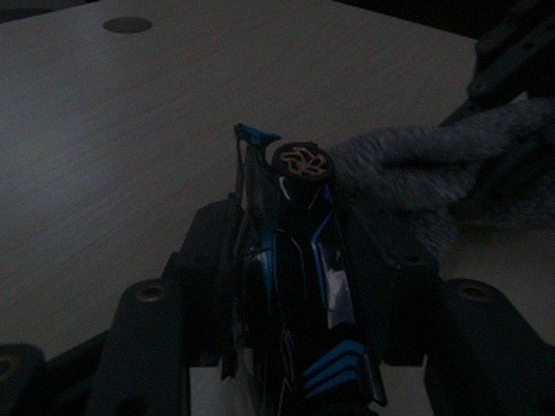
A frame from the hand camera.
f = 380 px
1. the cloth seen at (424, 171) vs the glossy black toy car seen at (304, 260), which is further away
the cloth
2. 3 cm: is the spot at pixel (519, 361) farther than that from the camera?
yep
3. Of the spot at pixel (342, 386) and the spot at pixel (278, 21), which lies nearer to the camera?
the spot at pixel (342, 386)
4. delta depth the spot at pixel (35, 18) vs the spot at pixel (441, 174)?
20.9 cm
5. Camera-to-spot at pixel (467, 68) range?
37.4 cm
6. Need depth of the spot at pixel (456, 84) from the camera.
34.6 cm
